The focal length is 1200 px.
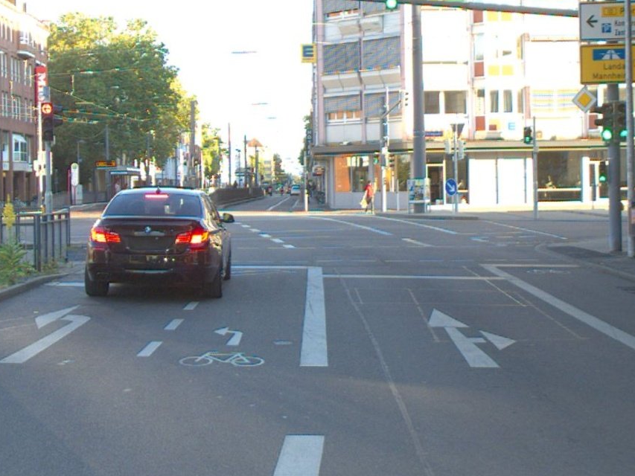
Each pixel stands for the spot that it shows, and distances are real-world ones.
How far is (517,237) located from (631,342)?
68.9 ft

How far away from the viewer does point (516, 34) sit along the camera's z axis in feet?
229

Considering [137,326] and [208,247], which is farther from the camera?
[208,247]

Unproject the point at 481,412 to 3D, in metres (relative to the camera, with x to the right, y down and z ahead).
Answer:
(1.18, 1.19, 8.71)

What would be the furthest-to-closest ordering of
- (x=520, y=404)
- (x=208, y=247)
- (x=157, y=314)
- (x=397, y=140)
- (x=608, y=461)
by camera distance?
(x=397, y=140) → (x=208, y=247) → (x=157, y=314) → (x=520, y=404) → (x=608, y=461)

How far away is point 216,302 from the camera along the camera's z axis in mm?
16210

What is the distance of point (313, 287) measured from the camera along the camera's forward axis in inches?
722

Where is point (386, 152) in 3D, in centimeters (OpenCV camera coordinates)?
(390, -457, 6744)

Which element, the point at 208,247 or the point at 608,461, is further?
the point at 208,247

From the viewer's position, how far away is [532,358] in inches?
447

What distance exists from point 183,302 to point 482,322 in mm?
4150

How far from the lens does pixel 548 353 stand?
11.7 m

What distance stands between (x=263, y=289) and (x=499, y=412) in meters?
9.58

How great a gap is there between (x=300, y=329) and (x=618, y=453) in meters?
6.30

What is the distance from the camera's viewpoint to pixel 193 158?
75562mm

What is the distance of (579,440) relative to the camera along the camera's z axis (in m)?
7.70

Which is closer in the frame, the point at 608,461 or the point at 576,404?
the point at 608,461

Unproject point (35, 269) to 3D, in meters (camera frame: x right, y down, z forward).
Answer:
(-4.78, 0.51, 20.41)

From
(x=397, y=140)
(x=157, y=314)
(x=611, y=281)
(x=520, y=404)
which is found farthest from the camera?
(x=397, y=140)

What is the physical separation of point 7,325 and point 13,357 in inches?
89.7

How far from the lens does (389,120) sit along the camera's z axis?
7044 centimetres

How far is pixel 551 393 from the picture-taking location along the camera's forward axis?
9635mm

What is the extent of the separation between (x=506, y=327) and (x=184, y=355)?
14.0ft
